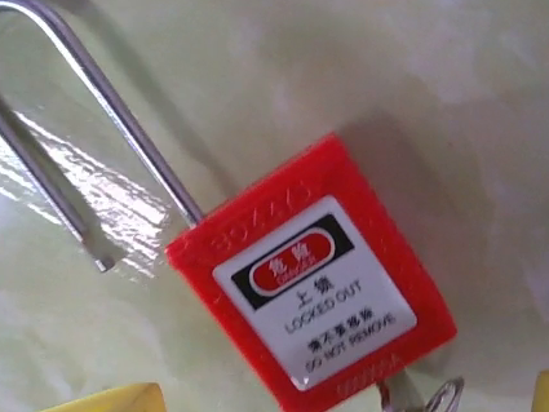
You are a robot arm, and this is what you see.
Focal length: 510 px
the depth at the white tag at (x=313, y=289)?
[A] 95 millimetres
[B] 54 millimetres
A
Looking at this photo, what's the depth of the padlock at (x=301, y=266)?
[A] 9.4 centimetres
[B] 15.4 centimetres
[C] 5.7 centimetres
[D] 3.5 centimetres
A
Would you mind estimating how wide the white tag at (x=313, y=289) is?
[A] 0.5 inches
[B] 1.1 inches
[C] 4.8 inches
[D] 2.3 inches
B
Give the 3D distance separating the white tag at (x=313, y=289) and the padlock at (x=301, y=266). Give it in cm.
0.5 centimetres
